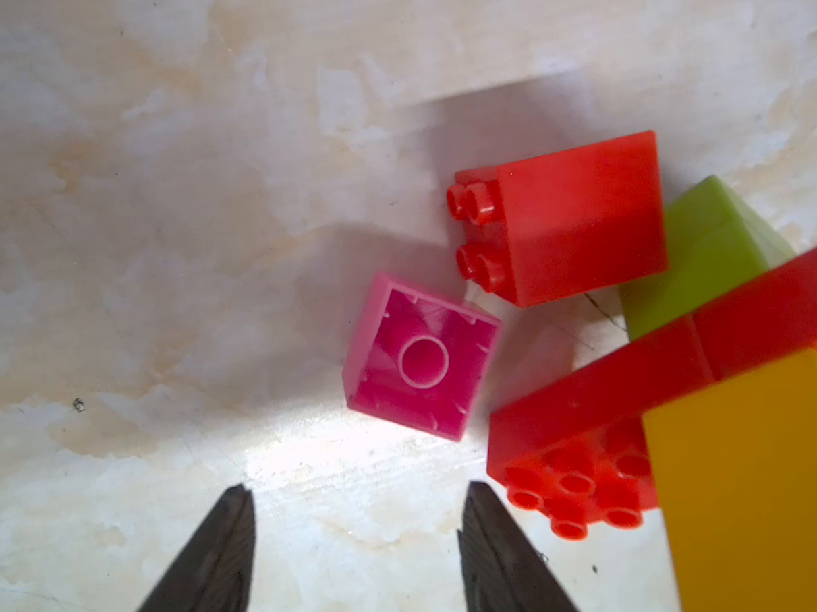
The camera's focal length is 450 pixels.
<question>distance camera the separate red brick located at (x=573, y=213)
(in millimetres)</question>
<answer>106 mm</answer>
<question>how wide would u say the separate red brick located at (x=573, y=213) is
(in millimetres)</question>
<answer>32 mm</answer>
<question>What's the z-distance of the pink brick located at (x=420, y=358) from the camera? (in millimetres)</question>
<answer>116 mm</answer>
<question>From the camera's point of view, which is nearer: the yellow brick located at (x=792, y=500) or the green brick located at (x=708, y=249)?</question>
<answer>the yellow brick</answer>
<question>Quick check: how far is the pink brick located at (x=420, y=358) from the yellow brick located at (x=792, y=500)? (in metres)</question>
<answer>0.069 m</answer>
